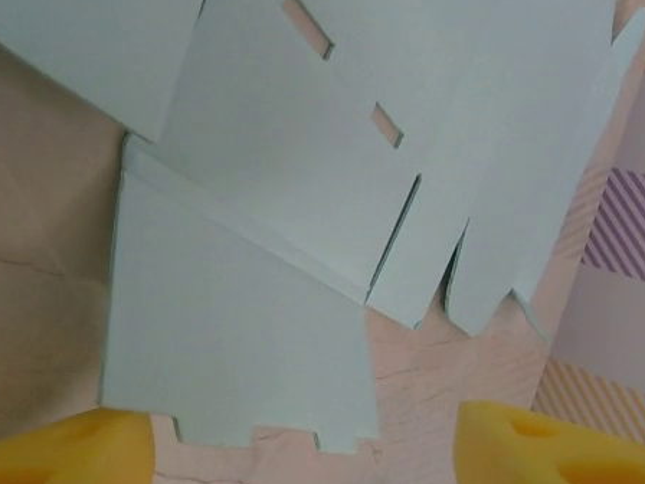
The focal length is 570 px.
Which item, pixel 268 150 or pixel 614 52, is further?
pixel 614 52

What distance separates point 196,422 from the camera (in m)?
0.09

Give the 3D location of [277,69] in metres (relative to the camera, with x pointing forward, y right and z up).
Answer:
(0.117, -0.010, 0.036)

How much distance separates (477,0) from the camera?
0.593 ft

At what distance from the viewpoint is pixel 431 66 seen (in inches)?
6.65

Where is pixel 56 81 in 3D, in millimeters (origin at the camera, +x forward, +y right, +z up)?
(76, -37, 22)

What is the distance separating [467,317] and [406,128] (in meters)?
0.12

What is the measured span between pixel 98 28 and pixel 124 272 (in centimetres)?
3.8

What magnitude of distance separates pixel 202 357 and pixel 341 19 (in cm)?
8.2

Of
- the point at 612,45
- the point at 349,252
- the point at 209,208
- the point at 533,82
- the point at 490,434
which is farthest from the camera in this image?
the point at 612,45

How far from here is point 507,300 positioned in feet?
1.00

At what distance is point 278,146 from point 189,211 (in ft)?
0.09

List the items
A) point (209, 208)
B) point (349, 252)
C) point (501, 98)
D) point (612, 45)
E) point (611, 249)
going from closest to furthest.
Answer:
point (209, 208) < point (349, 252) < point (501, 98) < point (612, 45) < point (611, 249)

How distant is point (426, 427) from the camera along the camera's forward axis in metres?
0.26

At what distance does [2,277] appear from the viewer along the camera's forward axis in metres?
0.08

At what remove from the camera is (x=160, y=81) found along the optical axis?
0.300ft

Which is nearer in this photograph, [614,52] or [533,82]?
[533,82]

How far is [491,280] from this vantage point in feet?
0.90

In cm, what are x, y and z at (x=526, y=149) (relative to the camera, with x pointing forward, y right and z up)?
(25.9, 9.2, 4.2)

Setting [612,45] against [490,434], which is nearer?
[490,434]

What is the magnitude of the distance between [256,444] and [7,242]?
9.3 cm

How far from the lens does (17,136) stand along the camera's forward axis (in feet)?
0.26

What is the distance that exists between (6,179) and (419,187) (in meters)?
0.13
